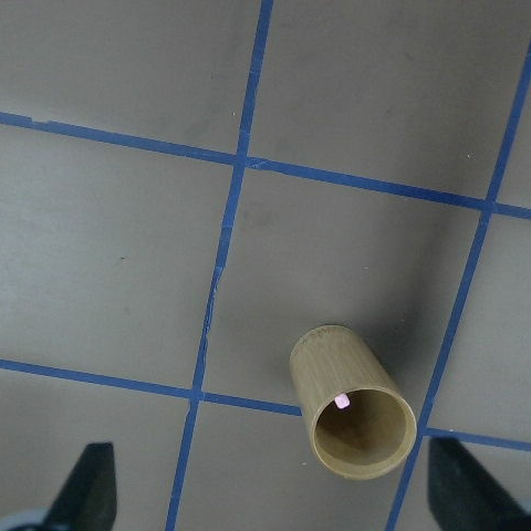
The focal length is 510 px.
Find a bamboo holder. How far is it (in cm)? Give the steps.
Location: (362, 439)
Edge pixels: (300, 339), (390, 470)
Span in the image = sqrt((390 - 300)**2 + (470 - 339)**2) = 159 px
True span ~ 14.2 cm
Depth = focal length * true span / span in the image = 510 * 14.2 / 159 = 45.5 cm
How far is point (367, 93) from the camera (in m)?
0.46
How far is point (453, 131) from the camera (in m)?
0.46
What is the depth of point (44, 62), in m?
0.45
